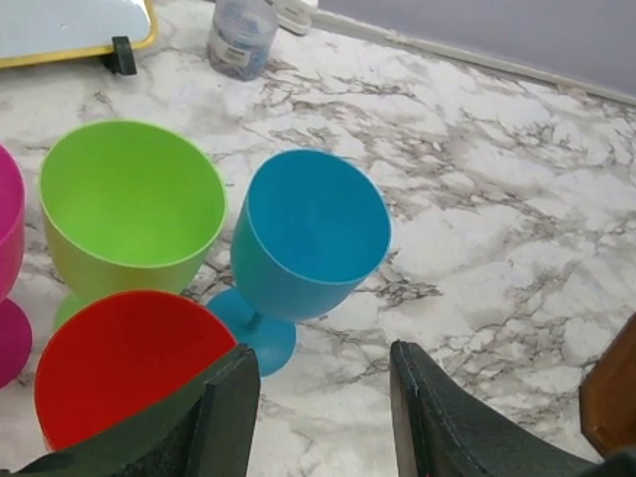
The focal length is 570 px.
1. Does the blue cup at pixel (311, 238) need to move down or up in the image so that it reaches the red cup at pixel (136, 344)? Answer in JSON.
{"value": "down"}
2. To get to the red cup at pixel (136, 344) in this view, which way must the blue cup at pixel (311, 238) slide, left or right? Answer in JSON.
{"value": "left"}
